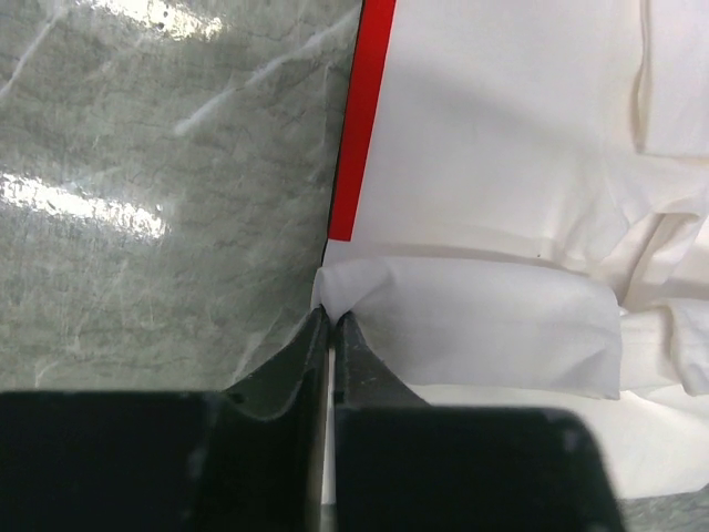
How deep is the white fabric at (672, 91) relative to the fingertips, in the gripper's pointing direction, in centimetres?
About 8.0 centimetres

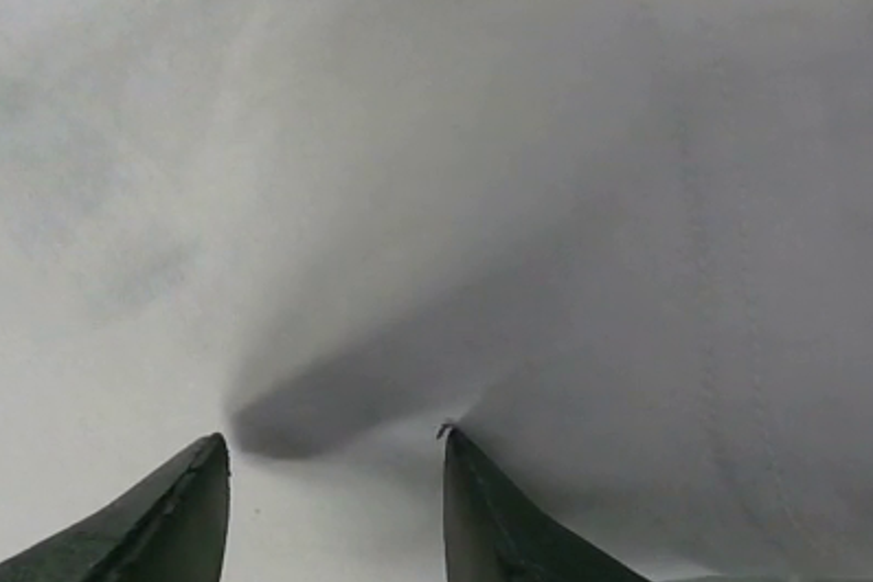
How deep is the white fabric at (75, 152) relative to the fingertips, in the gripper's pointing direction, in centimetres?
About 3.5 centimetres

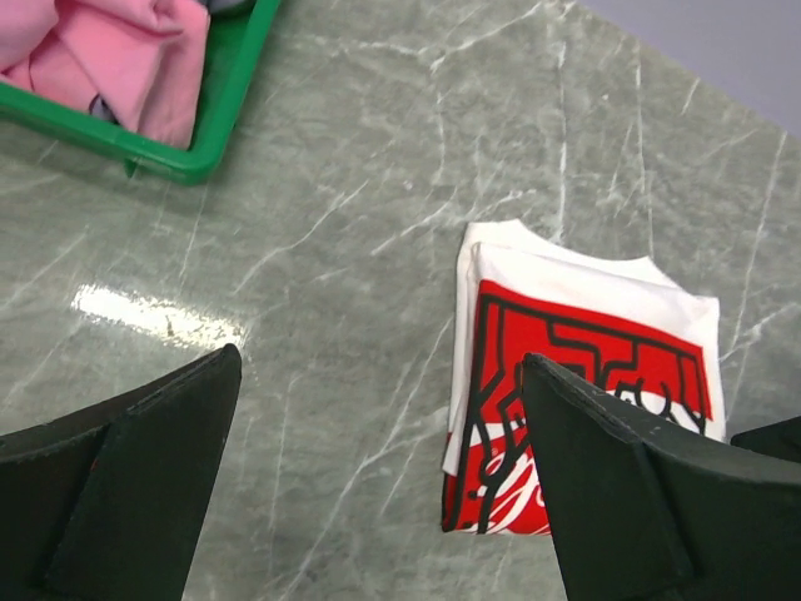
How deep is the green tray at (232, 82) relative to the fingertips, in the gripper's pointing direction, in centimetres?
About 20.0 centimetres

